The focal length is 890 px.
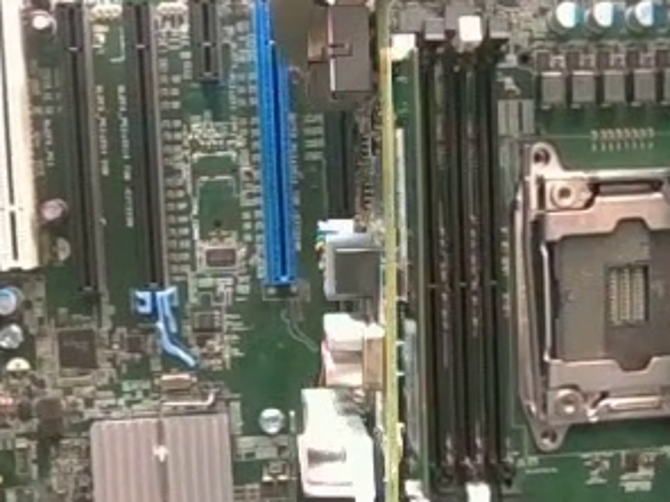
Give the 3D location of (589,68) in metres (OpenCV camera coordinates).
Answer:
(0.084, -0.060, 0.298)

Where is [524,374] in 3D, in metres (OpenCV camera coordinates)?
(0.063, 0.041, 0.299)

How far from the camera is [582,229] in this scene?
295mm

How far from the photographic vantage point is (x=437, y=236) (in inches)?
11.46

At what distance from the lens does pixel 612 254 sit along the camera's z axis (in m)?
0.300

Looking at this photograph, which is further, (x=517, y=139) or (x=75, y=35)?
(x=517, y=139)

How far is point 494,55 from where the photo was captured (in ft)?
0.938

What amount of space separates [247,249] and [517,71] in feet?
0.347

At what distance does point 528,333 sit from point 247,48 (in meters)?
0.130

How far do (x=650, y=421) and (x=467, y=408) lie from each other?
0.066 metres

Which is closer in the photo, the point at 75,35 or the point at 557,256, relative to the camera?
the point at 75,35

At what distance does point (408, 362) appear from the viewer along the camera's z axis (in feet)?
0.956

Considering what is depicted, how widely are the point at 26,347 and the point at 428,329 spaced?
0.130 metres

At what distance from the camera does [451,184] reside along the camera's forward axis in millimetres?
291

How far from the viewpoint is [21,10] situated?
0.270m

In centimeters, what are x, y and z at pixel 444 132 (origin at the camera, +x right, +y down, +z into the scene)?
(3.5, -3.8, 28.9)

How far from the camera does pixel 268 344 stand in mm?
291

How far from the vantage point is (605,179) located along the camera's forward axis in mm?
299

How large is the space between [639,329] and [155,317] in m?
0.161

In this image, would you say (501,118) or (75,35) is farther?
(501,118)

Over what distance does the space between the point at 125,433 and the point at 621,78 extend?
198mm
